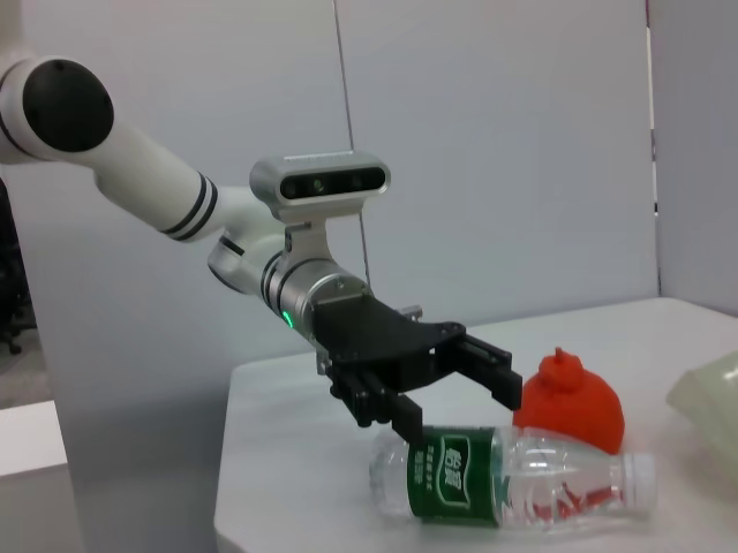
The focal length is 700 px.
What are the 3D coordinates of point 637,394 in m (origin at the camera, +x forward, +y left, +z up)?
(0.644, -0.238, -0.107)

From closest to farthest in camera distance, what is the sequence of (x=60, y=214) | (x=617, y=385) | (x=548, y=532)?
(x=548, y=532) < (x=617, y=385) < (x=60, y=214)

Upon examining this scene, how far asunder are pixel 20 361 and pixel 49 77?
3300mm

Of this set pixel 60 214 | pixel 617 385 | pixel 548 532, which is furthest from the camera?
pixel 60 214

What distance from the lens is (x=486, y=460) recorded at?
43.2 cm

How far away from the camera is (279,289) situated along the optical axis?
523 millimetres

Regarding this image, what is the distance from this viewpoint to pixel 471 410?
0.647m

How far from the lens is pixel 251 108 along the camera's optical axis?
831 millimetres

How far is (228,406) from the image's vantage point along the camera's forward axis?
735mm

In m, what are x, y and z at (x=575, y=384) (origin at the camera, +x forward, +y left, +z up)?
(0.497, -0.141, -0.075)

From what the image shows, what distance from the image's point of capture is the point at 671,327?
83.5 centimetres

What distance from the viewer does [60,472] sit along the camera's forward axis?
122.2cm

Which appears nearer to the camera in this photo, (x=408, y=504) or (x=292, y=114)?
(x=408, y=504)

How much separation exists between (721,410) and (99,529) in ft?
2.430

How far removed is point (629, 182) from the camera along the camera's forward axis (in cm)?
94.5

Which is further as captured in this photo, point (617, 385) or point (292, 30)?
point (292, 30)

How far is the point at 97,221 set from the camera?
2.689ft

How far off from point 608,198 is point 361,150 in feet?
1.125

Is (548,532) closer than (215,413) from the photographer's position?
Yes

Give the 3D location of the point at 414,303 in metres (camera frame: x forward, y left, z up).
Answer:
(0.917, -0.050, -0.033)

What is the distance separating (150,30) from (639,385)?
644 mm

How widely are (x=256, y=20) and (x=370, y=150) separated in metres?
0.200

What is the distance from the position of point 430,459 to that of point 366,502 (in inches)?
3.31
